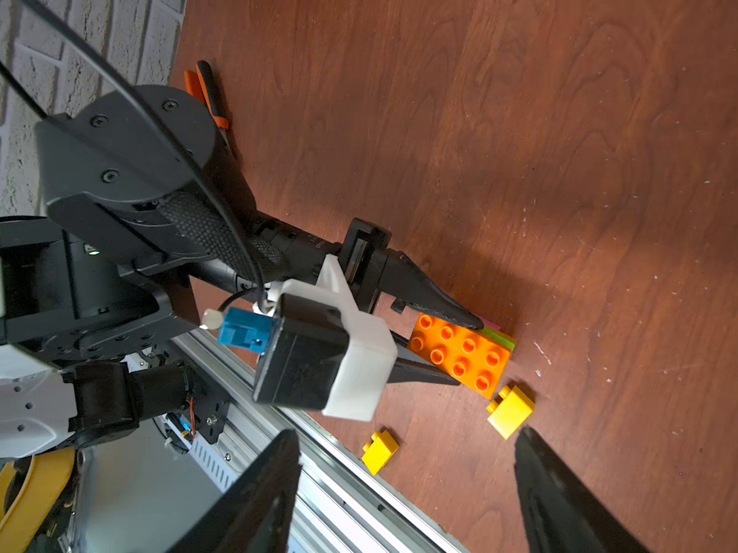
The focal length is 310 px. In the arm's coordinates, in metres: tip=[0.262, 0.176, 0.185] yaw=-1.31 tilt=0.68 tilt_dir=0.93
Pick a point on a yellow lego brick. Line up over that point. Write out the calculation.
Yellow lego brick: pixel (514, 409)
Going straight down, the gripper lands at: (490, 366)
Gap right in the picture ≈ 0.007 m
Gap up in the picture ≈ -0.040 m
Picture right, in the arm's axes = (cos(yaw), sin(yaw)) = (cos(-1.31), sin(-1.31)) = (0.258, -0.966)
Picture up, in the arm's axes = (-sin(yaw), cos(yaw)) = (0.966, 0.258)
Move = gap right × picture right + gap up × picture up = 0.007 × (0.258, -0.966) + (-0.040) × (0.966, 0.258) = (-0.037, -0.017) m
Target = tip + move = (0.262, 0.176) + (-0.037, -0.017) = (0.225, 0.159) m
Distance to move = √((-0.037)² + (-0.017)²) = 0.041 m
Lined up before the move (within 0.02 m)? 0.041 ≥ 0.02, so no
